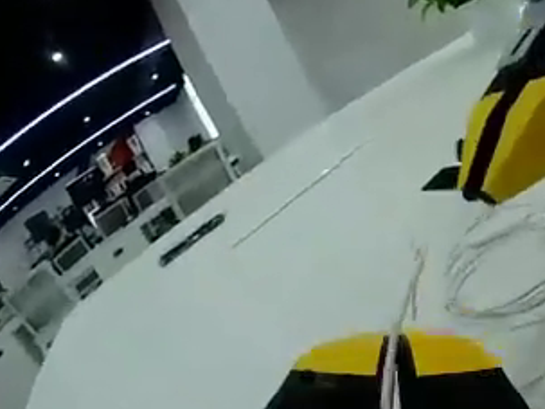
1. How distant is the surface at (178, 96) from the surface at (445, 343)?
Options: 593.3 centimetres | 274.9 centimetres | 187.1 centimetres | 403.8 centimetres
593.3 centimetres
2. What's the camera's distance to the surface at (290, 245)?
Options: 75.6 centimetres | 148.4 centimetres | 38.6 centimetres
38.6 centimetres
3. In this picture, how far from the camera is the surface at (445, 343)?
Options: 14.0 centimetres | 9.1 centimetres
9.1 centimetres
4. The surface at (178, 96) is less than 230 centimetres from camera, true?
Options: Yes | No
No
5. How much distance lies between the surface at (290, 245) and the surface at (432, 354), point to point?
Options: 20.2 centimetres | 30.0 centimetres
30.0 centimetres
